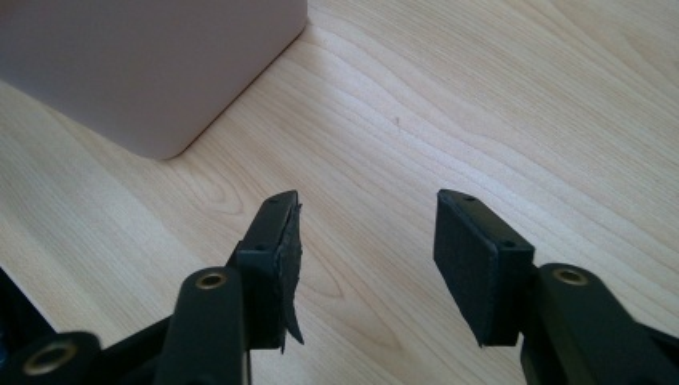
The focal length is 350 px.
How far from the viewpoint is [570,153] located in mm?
202

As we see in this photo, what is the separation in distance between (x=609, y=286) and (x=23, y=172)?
1.169ft

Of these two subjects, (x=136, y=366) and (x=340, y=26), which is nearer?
(x=136, y=366)

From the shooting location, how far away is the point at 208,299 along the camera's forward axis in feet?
0.208

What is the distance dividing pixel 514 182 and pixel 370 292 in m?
0.104

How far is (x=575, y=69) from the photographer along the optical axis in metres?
0.216

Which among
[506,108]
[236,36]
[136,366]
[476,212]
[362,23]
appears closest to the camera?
[136,366]

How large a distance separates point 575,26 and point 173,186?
27.6 cm

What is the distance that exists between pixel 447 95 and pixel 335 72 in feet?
0.240

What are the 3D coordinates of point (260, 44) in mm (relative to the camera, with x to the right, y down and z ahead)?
(-47, -89, 209)

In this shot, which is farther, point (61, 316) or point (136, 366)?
point (61, 316)

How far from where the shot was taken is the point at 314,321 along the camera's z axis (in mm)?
188

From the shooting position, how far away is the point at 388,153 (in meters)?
0.210

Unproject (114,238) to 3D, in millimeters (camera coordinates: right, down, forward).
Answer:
(-135, 28, 209)

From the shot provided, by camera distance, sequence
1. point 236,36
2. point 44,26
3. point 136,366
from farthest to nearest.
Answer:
point 236,36 → point 44,26 → point 136,366

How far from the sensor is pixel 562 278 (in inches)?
2.66

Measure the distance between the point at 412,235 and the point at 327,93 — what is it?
0.340 ft

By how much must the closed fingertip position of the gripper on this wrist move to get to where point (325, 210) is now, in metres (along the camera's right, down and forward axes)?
(-0.016, 0.004, 0.091)

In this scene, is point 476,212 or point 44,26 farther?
point 44,26

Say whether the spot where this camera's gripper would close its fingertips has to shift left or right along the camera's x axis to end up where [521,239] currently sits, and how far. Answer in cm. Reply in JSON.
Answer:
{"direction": "right", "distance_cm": 3.0}

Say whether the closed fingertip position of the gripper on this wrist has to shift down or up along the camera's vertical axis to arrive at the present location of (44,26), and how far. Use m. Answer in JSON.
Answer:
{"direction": "up", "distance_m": 0.062}

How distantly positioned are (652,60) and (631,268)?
13.1 centimetres

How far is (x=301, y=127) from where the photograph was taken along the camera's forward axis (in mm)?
219

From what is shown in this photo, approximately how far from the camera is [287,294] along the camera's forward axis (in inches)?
3.10

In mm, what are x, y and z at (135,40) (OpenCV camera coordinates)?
(-86, -63, 145)

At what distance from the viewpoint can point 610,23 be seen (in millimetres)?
223

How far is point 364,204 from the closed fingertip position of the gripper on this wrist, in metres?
0.091
